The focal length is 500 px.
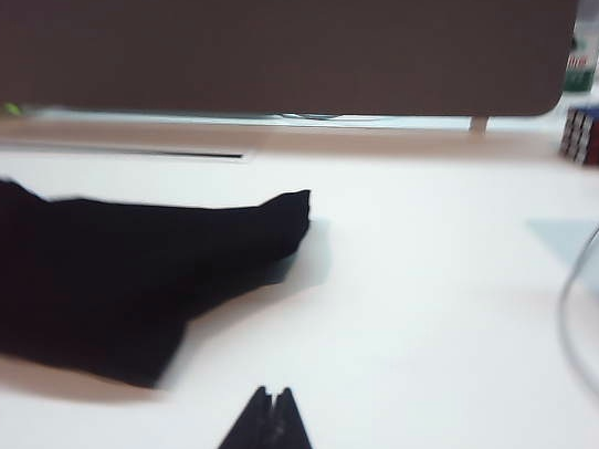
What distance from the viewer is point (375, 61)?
67.6cm

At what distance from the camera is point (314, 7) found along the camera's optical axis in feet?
2.134

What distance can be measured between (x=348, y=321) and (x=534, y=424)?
0.445 ft

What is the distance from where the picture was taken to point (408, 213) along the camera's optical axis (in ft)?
1.661

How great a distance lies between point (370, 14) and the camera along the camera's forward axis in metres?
0.643

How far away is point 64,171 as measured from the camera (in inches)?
24.76

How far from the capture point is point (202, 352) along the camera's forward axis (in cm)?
34.7

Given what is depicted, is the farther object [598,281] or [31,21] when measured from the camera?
[31,21]

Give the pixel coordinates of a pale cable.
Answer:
[565, 325]

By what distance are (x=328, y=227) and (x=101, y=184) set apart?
0.931ft

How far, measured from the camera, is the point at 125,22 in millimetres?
709

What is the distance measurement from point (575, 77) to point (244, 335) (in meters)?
0.649

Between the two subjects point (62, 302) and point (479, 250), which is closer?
point (62, 302)

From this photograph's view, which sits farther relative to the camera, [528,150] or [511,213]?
[528,150]

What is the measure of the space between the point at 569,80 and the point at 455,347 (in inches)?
22.46

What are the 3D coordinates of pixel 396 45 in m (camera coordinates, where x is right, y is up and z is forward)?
(0.129, 0.238, 0.660)

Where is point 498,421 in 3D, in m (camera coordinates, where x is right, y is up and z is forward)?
(0.115, -0.114, 0.288)

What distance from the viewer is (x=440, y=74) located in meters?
0.671
